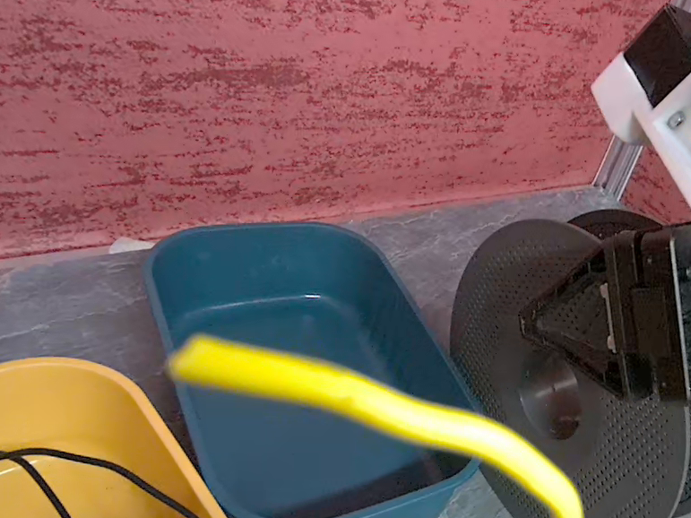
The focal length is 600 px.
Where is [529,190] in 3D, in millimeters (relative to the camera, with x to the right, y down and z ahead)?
(249, -88, 806)

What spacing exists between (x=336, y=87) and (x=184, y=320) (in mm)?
236

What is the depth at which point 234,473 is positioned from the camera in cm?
39.5

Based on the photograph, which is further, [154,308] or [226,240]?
[226,240]

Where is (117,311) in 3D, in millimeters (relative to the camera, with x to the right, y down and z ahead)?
(-155, 40, 497)

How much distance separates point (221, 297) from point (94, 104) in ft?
0.491

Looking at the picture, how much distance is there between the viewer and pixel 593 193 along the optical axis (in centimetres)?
79.0

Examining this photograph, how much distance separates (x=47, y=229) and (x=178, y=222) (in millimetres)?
94

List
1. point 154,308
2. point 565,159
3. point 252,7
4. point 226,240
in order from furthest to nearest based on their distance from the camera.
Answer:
point 565,159 → point 252,7 → point 226,240 → point 154,308

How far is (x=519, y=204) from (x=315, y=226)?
0.327m

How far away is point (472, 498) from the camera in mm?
400

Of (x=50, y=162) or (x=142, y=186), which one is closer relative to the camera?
(x=50, y=162)

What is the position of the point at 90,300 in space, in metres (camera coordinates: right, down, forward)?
(-0.173, 0.033, 0.503)

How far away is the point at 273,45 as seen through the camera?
21.36 inches

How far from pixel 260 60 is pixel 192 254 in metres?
0.165

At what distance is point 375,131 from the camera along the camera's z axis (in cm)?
63.4

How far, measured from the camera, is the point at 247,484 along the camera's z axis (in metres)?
0.390

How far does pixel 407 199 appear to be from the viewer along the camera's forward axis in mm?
709

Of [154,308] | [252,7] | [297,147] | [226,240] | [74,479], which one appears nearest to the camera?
[74,479]

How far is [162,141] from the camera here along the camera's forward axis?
552 millimetres

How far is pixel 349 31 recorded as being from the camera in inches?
22.19

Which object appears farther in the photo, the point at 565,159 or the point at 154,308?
the point at 565,159

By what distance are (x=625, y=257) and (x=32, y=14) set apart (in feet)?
1.319
